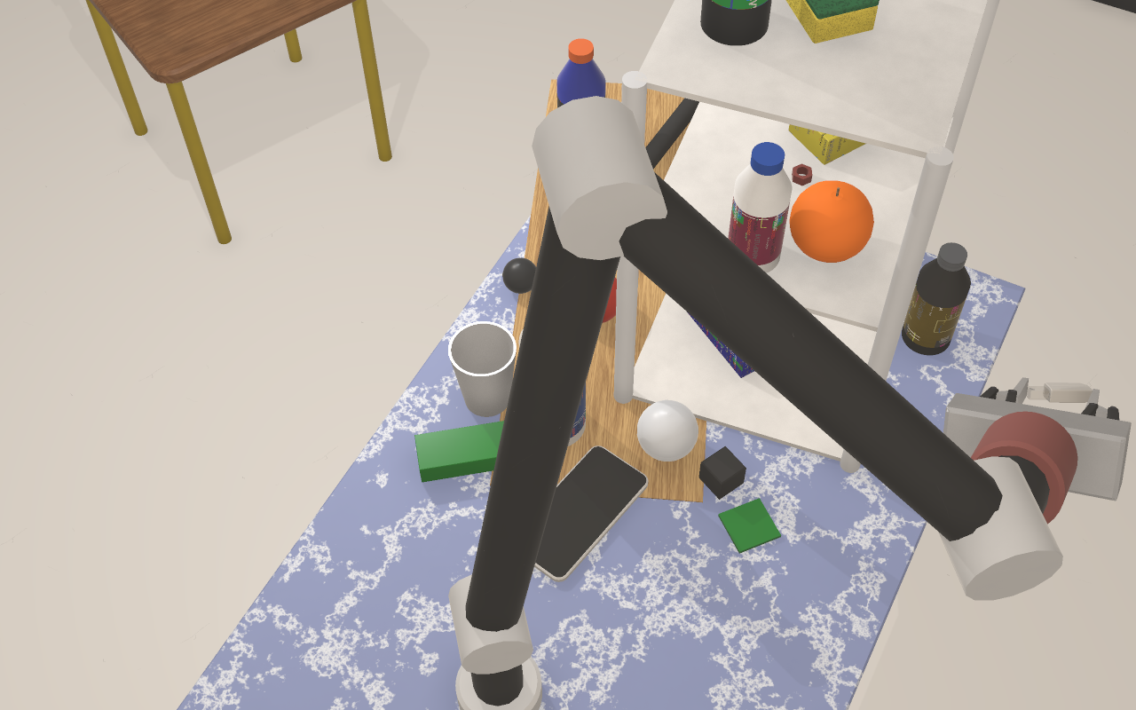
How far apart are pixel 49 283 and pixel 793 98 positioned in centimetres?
197.6

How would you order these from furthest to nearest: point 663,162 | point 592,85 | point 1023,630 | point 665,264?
point 1023,630 > point 663,162 > point 592,85 > point 665,264

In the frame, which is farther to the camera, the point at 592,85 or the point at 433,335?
the point at 433,335

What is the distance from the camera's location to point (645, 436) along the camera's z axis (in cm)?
148.0

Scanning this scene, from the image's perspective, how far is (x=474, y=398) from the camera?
152.1 centimetres

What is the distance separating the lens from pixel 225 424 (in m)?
2.523

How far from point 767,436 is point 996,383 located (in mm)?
1176

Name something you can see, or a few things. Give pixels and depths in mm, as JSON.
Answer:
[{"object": "plug", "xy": [1060, 392], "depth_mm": 1111}, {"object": "bottle", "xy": [937, 302], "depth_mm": 1521}]

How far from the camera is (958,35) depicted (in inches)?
47.58

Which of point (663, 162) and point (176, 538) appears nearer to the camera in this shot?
point (663, 162)

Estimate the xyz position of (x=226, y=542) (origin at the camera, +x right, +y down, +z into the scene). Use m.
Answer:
(-0.588, 0.323, 2.381)

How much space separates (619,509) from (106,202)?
1768 millimetres

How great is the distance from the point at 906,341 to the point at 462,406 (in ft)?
1.701

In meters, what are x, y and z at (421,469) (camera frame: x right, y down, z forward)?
(-0.158, 0.123, 1.485)

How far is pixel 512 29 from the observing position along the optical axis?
314.3cm

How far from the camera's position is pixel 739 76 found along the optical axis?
1.181m

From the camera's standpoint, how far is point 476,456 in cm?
149.3

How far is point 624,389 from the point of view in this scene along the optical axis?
154.0 centimetres
